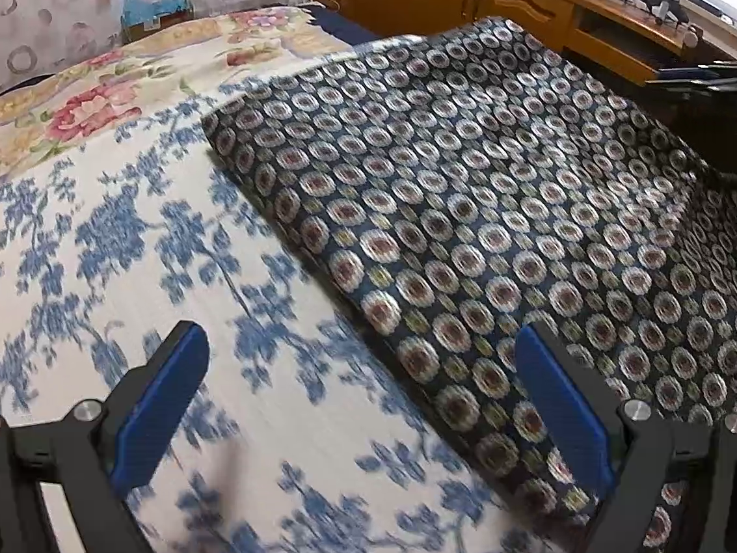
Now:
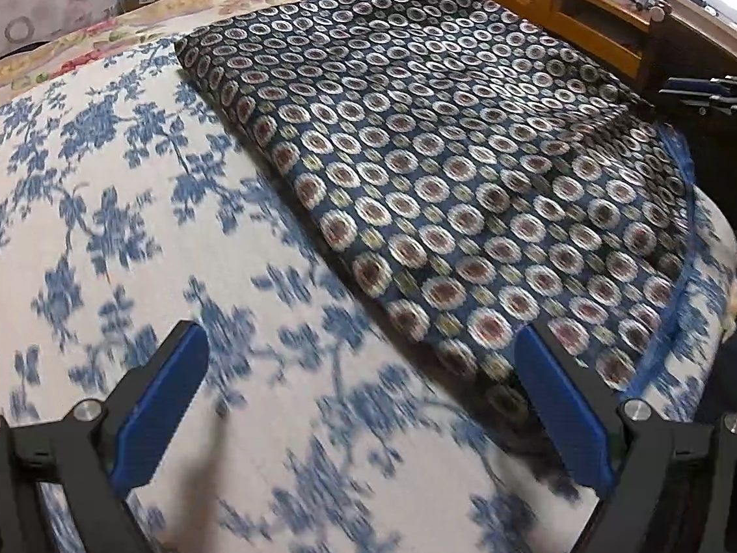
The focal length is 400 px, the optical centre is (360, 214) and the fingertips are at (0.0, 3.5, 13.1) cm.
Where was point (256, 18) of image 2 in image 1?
[298, 86]
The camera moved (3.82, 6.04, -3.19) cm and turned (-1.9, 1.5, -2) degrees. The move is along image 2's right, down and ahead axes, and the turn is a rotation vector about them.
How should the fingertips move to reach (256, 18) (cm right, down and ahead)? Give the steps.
Same point in image 1: (298, 86)
Lens distortion: too large to triangulate
Estimated depth ≈ 28.5 cm
Right of the camera ≈ -8.3 cm
Down from the camera ≈ -15.7 cm
Offset = (right, down, depth) - fingertips = (-8.3, -15.7, 28.5) - (0.0, 3.5, 13.1) = (-8.3, -19.2, 15.4) cm
Would closing now pinch that exact spot? no
